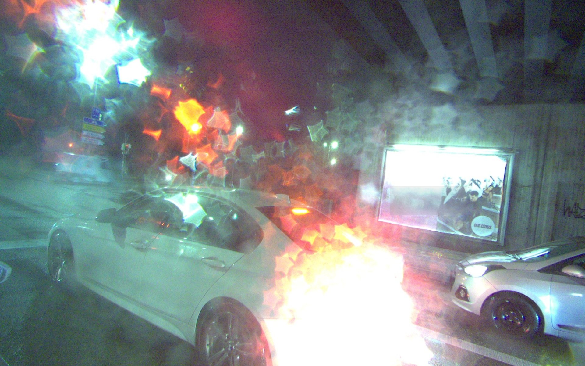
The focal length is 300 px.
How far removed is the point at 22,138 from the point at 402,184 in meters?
62.8

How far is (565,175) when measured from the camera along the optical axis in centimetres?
847

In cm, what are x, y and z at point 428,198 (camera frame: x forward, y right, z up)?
(1010, 453, -23)

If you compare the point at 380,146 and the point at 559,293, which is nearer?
the point at 559,293

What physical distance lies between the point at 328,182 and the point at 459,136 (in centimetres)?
753

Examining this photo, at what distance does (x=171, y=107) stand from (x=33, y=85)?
24101 millimetres

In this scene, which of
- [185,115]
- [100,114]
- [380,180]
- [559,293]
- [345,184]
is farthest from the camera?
[185,115]

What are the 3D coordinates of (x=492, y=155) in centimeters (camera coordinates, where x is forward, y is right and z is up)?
(923, 610, 107)

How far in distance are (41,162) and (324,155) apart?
1515 inches

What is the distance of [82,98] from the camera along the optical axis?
23.7 metres

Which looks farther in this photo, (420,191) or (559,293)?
(420,191)

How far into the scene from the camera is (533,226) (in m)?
8.83

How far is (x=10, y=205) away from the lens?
8.51m

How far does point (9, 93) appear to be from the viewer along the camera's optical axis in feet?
171

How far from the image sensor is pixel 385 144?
10.3 m

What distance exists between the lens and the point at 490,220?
30.3 feet

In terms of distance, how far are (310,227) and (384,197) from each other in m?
8.43

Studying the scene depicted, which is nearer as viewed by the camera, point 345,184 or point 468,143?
point 468,143

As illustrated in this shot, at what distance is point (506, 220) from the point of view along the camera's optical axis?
8975mm

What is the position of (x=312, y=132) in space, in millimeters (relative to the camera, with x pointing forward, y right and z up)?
(36747, 2240, 6908)

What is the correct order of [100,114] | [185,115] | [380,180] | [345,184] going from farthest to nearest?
[185,115] → [100,114] → [345,184] → [380,180]

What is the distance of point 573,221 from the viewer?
8.34 m

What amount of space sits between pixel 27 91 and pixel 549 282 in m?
73.9
